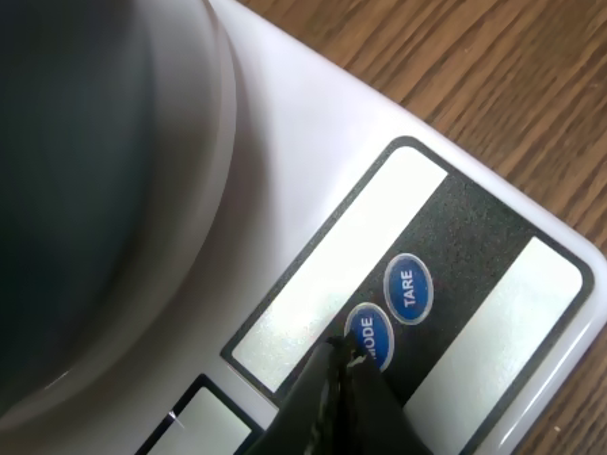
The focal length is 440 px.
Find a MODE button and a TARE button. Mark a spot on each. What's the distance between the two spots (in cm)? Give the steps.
MODE button: at (373, 331), depth ~ 9.9 cm
TARE button: at (408, 289), depth ~ 10.0 cm
Gap in the image plane ~ 1.2 cm
Depth gap = 10.0 - 9.9 = 0.1 cm
Total distance = sqrt(gap in the image plane**2 + depth gap**2) = sqrt(1.2**2 + 0.1**2) = 1.2 cm
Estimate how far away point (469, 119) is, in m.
0.126
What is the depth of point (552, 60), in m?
0.126
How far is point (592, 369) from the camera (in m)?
0.104
